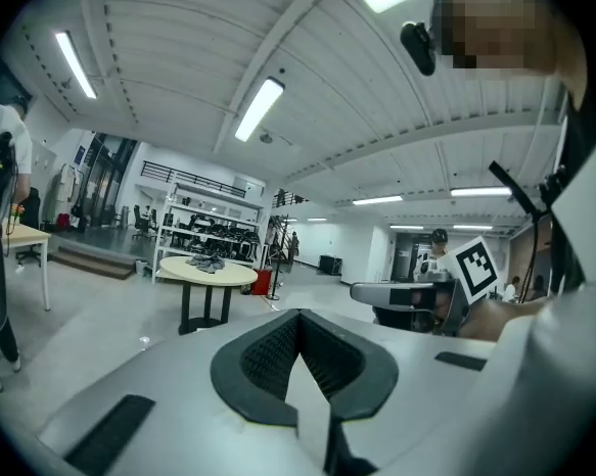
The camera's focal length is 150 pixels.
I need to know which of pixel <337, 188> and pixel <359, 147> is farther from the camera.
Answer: Pixel <337, 188>
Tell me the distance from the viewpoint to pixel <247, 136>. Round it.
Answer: 1.9 meters
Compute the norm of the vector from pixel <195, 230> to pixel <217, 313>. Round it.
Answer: 1.5 meters
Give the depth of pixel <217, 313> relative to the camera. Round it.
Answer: 1.9 meters
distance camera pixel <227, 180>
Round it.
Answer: 7.8 meters
